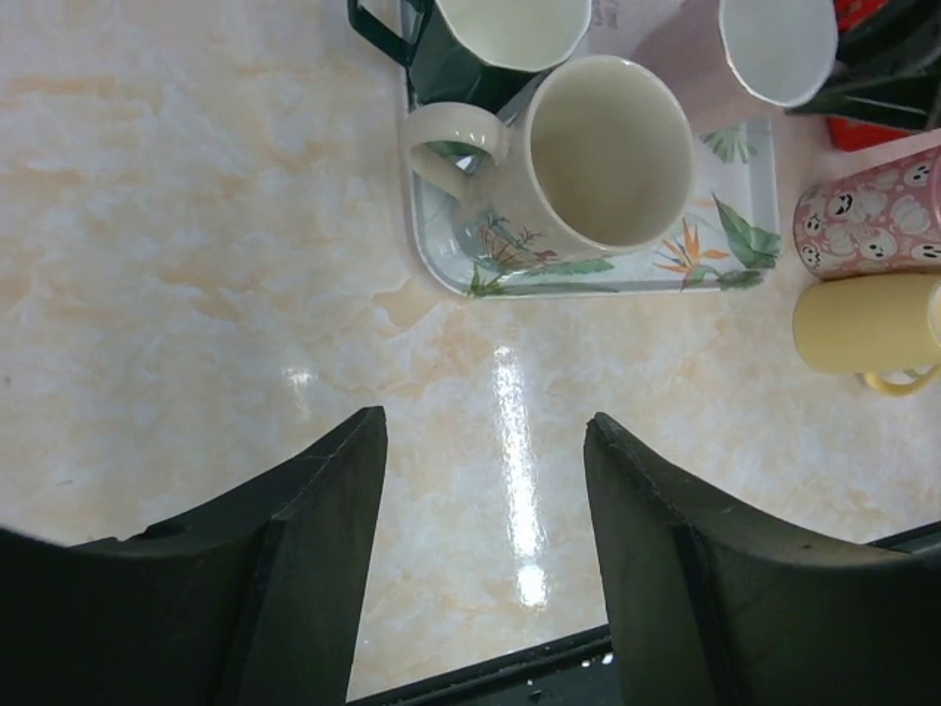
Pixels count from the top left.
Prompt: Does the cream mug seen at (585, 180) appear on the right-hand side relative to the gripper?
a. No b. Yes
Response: b

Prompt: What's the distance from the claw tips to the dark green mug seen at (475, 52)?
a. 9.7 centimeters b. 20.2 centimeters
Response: b

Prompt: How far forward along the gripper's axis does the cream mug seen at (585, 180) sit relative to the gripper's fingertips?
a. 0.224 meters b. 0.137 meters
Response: a

